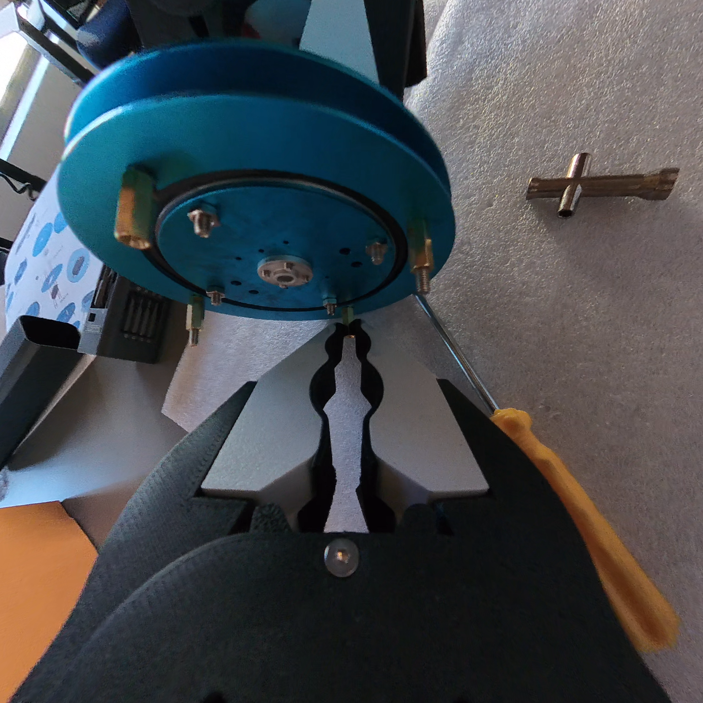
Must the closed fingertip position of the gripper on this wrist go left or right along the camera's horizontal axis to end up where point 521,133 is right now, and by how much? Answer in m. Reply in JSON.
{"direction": "right", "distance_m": 0.081}

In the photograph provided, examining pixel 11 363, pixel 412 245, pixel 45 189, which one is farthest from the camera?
pixel 45 189

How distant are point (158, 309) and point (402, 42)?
0.754 feet

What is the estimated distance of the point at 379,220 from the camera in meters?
0.083

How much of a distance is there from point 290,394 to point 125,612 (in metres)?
0.055

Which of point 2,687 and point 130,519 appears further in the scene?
point 2,687

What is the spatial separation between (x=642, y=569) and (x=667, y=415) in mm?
50

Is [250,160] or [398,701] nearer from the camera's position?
[398,701]

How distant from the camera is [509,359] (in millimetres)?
124

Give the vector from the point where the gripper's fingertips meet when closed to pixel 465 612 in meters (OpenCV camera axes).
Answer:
(0.018, 0.053, -0.109)

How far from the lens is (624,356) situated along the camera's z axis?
10.7 cm

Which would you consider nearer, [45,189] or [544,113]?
[544,113]

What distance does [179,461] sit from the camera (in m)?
0.071

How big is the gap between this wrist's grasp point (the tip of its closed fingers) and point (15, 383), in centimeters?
32.2

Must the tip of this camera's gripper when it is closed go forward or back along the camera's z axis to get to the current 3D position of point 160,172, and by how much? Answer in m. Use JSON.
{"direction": "back", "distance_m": 0.086}

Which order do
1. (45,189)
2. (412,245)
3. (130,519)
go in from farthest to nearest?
(45,189) > (412,245) > (130,519)

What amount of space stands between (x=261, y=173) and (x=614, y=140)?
0.483ft

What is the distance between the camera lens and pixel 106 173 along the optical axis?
0.066m

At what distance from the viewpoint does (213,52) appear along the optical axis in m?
0.053

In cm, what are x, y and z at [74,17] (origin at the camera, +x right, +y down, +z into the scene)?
(-128.8, -155.7, 137.3)

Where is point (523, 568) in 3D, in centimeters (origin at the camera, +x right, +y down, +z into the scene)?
(3.0, 3.8, 5.2)

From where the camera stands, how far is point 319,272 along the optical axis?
0.105 metres

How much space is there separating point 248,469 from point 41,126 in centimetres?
341.1

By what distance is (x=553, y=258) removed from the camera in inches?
4.87

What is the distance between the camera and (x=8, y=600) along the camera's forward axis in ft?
0.543

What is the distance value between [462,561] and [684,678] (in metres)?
0.107

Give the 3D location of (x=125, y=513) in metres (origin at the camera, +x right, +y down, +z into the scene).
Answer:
(-0.047, 0.033, 0.061)
